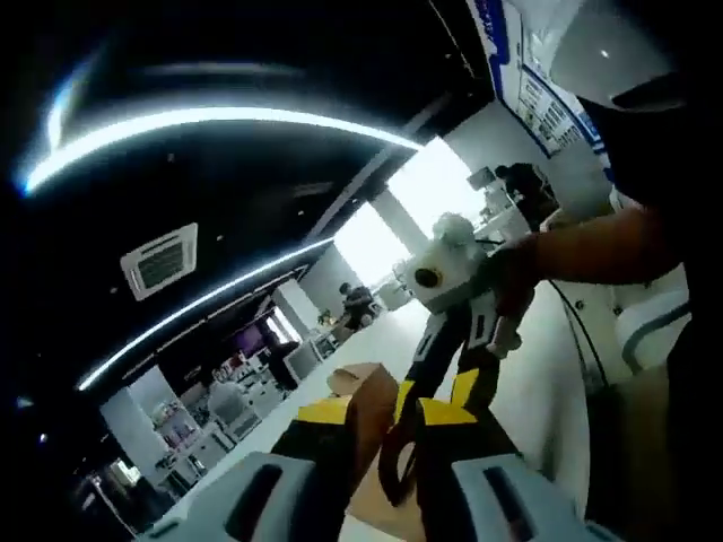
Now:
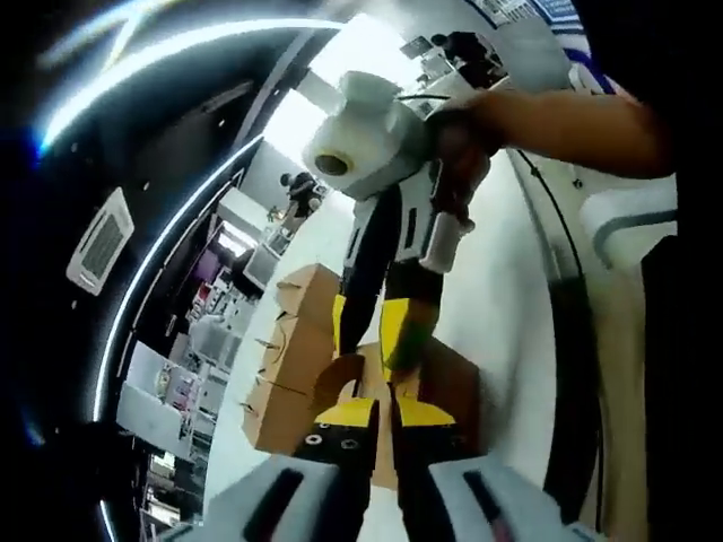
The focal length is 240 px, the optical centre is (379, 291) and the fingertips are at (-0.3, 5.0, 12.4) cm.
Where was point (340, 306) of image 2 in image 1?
[407, 388]
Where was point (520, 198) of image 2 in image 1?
[562, 320]
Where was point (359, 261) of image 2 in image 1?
[429, 356]
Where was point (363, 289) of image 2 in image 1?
[427, 377]
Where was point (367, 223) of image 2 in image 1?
[439, 330]
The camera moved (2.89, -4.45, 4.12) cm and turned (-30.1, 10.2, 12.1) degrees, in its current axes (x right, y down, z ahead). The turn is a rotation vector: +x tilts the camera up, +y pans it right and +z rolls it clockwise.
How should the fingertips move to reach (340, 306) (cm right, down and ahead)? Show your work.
In image 1: (407, 388)
Lens distortion: too large to triangulate
Estimated depth ≈ 16.3 cm
Right of the camera = (x - centre x) × depth / focal length = (340 - 379) × 16.3 / 240 = -2.6 cm
Down from the camera = (y - centre y) × depth / focal length = (306 - 291) × 16.3 / 240 = 1.0 cm
Offset = (right, down, depth) - fingertips = (-2.6, 1.0, 16.3) - (-0.3, 5.0, 12.4) = (-2.3, -4.0, 3.9) cm
Between the fingers? no
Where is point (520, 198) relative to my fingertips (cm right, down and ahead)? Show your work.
In image 1: (562, 320)
Lens distortion: too large to triangulate
Estimated depth ≈ 22.2 cm
Right of the camera ≈ 16.0 cm
Down from the camera ≈ -10.6 cm
Offset = (right, down, depth) - fingertips = (16.0, -10.6, 22.2) - (-0.3, 5.0, 12.4) = (16.3, -15.6, 9.8) cm
Between the fingers? no
